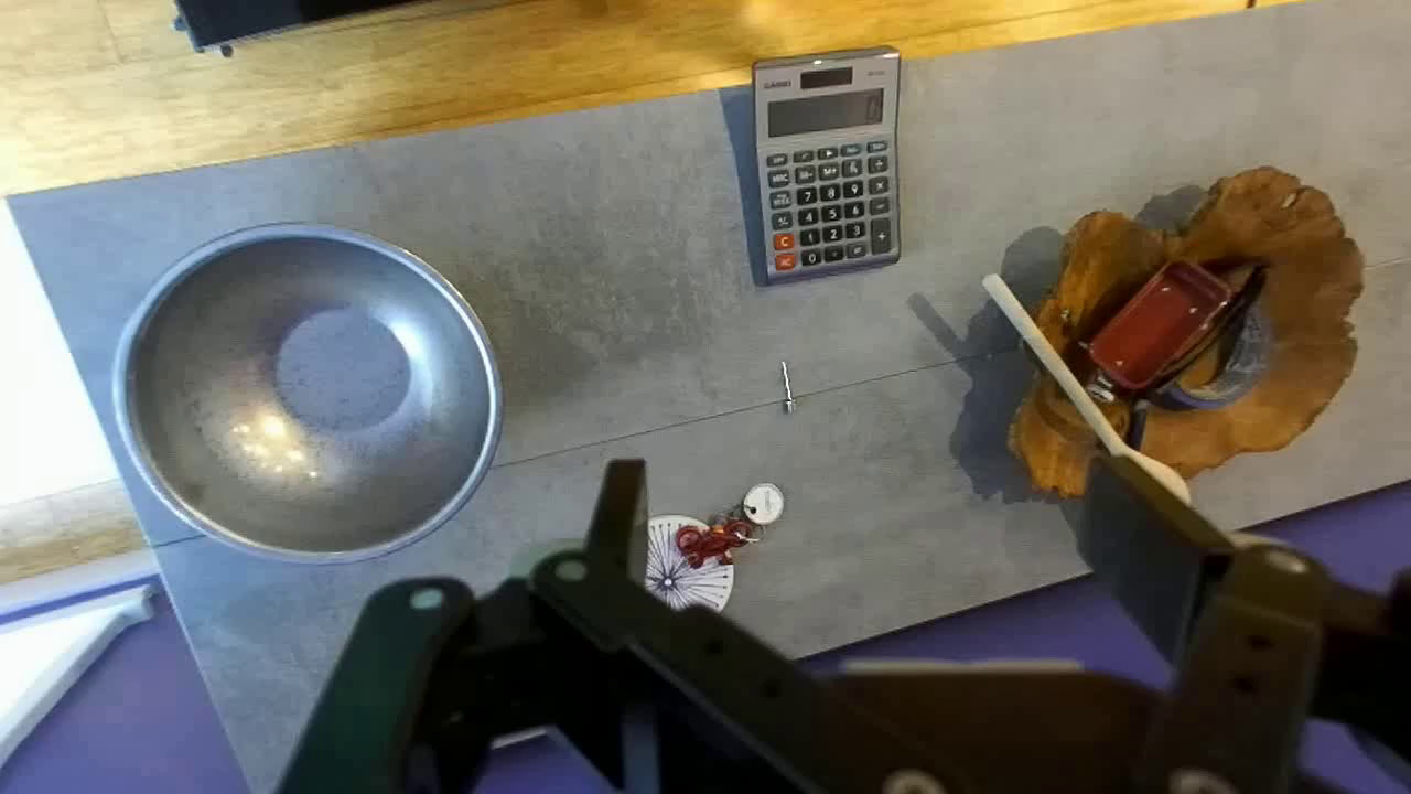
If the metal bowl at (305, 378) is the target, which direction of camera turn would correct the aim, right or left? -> left
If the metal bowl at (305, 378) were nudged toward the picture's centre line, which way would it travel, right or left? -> right
